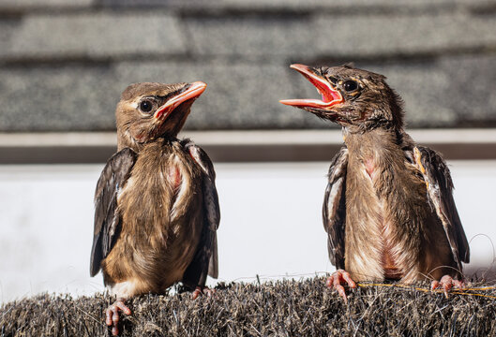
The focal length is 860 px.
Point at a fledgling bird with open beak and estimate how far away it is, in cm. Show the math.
Position in the image: (383, 188)
Edges: (337, 66), (432, 287)
Size in pixels = sqrt((432 - 337)**2 + (287 - 66)**2) = 241 px
Physical size ~ 11.5 cm
Depth = focal length * physical size / size in pixels = 860 * 11.5 / 241 = 41.0 cm
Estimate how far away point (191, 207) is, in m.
0.419
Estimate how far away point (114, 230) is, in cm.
42.2
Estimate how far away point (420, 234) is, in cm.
40.3
